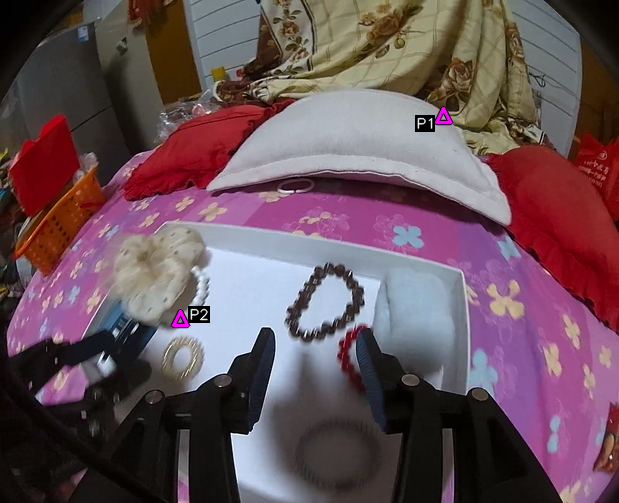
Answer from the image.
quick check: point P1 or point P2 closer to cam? Point P2
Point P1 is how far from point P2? Around 46.2cm
